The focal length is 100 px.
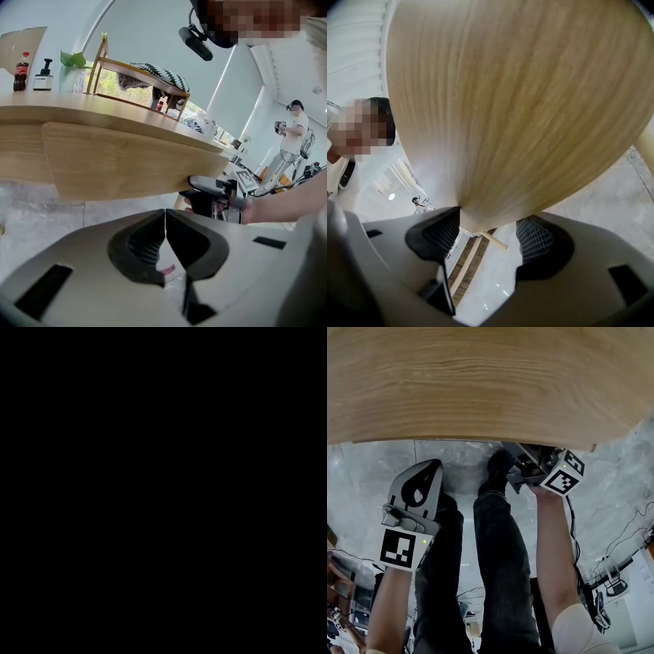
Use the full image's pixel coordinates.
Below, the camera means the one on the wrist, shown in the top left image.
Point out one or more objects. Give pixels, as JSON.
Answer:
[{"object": "cola bottle", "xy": [21, 71]}, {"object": "pump bottle", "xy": [42, 75]}, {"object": "wooden rack", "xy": [140, 77]}]

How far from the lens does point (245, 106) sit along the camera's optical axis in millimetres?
1674

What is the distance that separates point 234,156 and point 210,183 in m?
2.70

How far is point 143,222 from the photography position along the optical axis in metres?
0.08

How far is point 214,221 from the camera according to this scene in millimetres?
72

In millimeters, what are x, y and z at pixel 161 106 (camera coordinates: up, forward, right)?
(621, 997, -24)

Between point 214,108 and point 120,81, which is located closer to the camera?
point 120,81

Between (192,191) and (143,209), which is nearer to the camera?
(192,191)

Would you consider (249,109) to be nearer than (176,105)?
No

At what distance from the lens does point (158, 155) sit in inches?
5.51

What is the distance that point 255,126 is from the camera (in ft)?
6.85

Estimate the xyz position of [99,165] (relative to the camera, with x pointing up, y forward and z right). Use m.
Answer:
(-0.003, 0.106, -0.075)

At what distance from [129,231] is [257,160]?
13.530ft

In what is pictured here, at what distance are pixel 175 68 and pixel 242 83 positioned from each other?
1.53 meters

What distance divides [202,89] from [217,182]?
4.882ft

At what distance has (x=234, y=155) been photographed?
86.59 inches

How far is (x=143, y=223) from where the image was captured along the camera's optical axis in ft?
0.25

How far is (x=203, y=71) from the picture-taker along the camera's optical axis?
3.185ft
